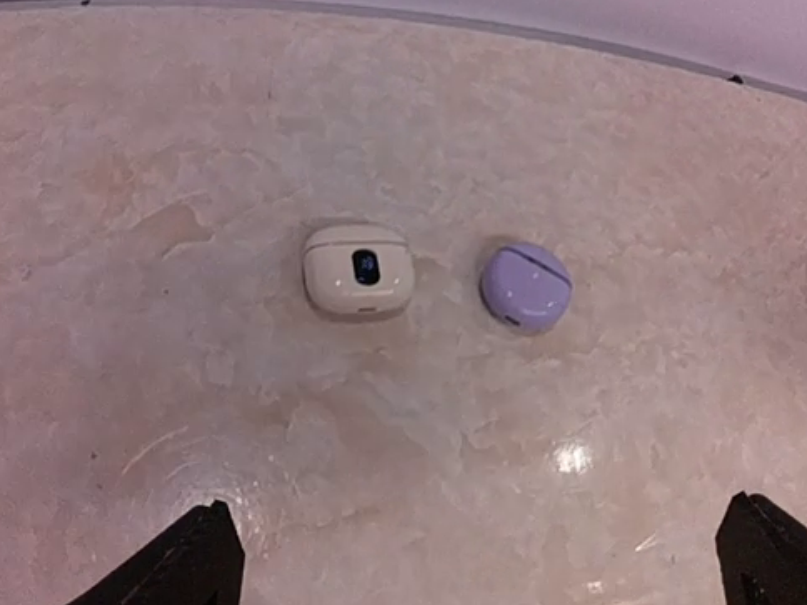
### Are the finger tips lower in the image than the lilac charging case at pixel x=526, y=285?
Yes.

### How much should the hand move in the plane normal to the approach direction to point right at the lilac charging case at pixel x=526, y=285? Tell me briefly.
You'd move 2.9 cm right and 6.4 cm down.

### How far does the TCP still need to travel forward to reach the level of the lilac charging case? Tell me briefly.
Approx. 20.3 cm.

